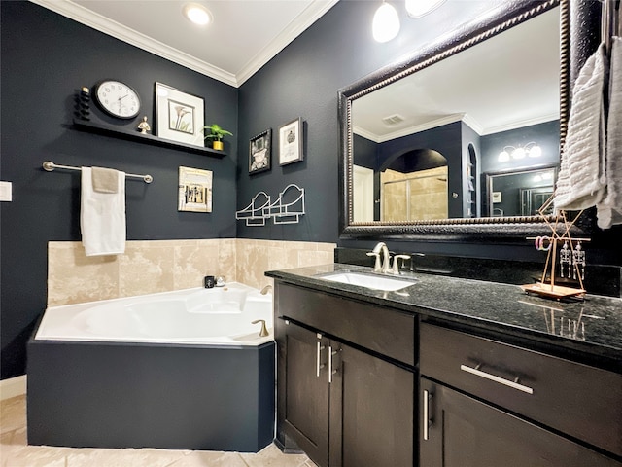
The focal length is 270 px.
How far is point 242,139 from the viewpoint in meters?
2.78

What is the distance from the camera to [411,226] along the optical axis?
142 cm

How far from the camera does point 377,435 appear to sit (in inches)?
36.2

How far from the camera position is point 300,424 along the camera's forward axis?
123 cm

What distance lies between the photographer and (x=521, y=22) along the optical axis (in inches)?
41.6

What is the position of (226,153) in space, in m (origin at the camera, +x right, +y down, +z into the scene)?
(-0.86, -0.82, 2.76)

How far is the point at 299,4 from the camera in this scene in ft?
6.26

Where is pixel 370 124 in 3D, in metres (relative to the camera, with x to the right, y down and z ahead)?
(0.36, -0.66, 1.63)

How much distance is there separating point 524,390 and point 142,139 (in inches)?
108

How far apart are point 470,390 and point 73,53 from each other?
3.07 meters

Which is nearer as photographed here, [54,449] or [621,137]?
[621,137]

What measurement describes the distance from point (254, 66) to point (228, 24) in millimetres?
481

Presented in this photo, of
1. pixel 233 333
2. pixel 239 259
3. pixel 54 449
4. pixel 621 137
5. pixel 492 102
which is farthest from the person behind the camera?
pixel 239 259

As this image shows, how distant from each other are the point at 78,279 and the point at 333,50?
2452 millimetres

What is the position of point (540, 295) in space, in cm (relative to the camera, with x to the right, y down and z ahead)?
(74, 20, 87)

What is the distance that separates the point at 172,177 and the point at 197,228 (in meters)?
0.51

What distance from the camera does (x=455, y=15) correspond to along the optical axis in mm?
1266

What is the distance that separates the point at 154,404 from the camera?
1.36m

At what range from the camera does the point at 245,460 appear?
1.33 m

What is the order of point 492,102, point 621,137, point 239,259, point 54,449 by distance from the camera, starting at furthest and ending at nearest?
point 239,259 → point 54,449 → point 492,102 → point 621,137

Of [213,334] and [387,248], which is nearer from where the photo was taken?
[387,248]

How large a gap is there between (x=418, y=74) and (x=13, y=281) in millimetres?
2805

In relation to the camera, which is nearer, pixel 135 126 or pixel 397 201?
pixel 397 201
